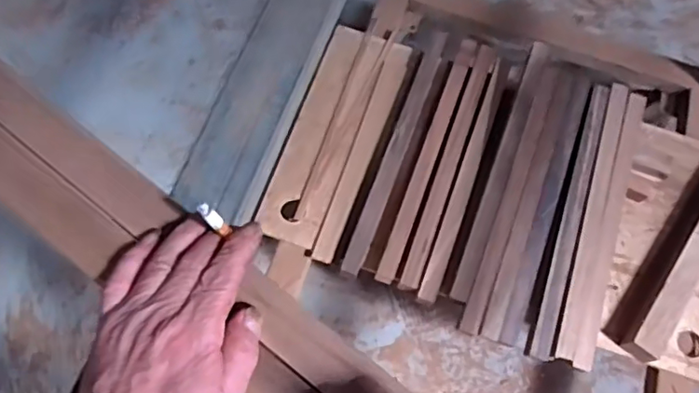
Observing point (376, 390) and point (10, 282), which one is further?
point (10, 282)

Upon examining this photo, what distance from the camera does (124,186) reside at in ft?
1.261

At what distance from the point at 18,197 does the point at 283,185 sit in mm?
621

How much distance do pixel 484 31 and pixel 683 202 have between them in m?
0.505

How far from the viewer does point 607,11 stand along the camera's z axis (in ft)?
4.552

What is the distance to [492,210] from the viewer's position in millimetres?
938

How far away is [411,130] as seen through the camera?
3.323 feet

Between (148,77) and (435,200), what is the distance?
0.774 m

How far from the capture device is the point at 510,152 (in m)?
0.966

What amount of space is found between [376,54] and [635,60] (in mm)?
533

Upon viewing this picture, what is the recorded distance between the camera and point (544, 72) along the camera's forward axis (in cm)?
99.3

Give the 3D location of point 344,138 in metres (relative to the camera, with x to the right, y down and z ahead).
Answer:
(-0.009, -0.104, 1.023)

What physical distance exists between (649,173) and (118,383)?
974mm

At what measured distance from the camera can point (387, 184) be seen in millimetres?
979

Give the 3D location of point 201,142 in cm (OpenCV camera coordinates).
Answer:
(-11.3, -4.2, 44.1)

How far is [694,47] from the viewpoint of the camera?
1.425 metres

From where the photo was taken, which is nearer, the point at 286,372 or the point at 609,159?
the point at 286,372

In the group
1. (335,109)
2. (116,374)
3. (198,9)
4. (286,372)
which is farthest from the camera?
(198,9)

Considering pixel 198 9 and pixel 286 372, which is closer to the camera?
pixel 286 372

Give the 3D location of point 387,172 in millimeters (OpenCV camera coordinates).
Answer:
(65, -41, 987)

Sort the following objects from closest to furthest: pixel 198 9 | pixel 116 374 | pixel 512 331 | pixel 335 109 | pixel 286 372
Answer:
pixel 116 374
pixel 286 372
pixel 512 331
pixel 335 109
pixel 198 9

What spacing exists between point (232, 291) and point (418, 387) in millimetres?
817

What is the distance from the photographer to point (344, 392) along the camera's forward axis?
343 millimetres
